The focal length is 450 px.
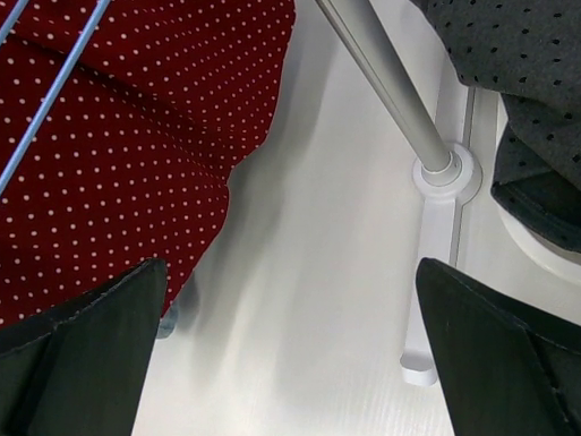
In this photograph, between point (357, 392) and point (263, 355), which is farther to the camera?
point (263, 355)

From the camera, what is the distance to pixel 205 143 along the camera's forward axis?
39.7 cm

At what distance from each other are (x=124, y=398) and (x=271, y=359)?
0.348 metres

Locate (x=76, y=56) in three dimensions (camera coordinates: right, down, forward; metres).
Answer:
(-0.142, -0.108, 0.292)

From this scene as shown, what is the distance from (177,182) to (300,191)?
171 mm

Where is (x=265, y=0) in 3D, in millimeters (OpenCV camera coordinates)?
(-24, -206, 415)

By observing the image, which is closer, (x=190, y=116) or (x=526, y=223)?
(x=526, y=223)

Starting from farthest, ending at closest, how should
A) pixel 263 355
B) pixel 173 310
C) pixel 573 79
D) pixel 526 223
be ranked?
pixel 173 310 > pixel 263 355 > pixel 526 223 > pixel 573 79

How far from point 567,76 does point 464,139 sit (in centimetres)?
14.8

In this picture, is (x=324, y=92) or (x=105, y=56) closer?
(x=105, y=56)

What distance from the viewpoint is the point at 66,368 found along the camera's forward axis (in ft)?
0.284

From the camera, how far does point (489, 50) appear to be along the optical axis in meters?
0.307

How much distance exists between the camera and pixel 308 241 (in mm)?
474

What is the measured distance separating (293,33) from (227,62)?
24.3 cm

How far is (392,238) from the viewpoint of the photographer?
16.85 inches

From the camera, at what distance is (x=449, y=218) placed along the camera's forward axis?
39.0 centimetres

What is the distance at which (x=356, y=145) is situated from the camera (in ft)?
1.593

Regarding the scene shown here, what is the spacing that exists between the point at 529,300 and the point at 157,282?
31.7 centimetres

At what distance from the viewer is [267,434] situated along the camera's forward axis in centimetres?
42.4

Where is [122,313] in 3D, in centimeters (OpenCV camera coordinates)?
(-4.3, 2.4, 11.4)

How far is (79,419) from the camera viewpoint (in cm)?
9.2

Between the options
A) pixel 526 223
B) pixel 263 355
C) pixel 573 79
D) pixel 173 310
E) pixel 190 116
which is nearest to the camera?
pixel 573 79

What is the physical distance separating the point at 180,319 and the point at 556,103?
43.5 cm
